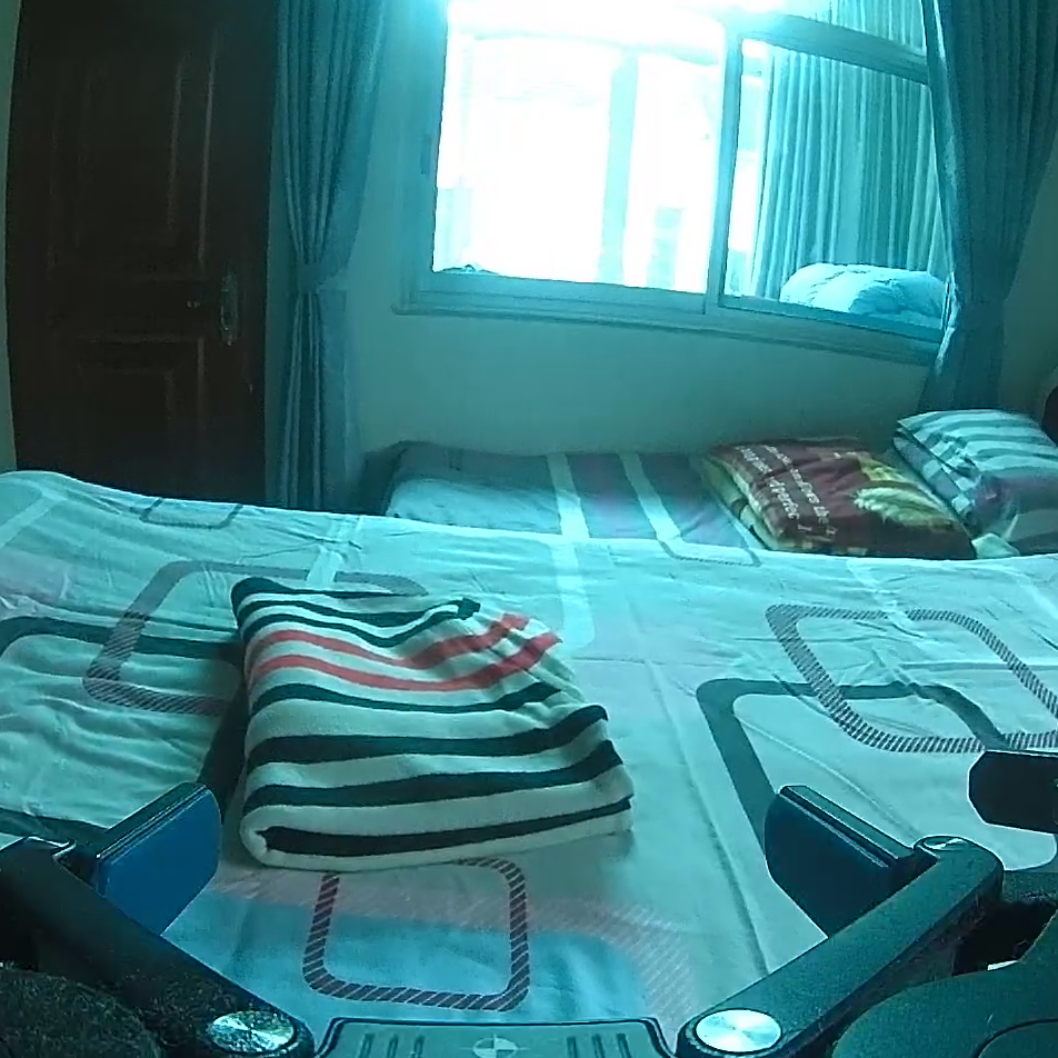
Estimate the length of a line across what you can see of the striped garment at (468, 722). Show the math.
Real span: about 21.6 cm
Edges: (244, 727), (606, 719)
Apparent span = sqrt((606 - 244)^2 + (727 - 719)^2) = 362 px
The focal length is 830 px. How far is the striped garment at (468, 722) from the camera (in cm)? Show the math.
Distance from the camera = focal length * real span / apparent span = 830 * 21.6 / 362 = 49.5 cm
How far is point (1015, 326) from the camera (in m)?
2.07
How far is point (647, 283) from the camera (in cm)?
222.4
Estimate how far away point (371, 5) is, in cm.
165.8
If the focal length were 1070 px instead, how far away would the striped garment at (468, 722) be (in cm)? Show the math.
Distance from the camera = focal length * real span / apparent span = 1070 * 21.6 / 362 = 63.8 cm
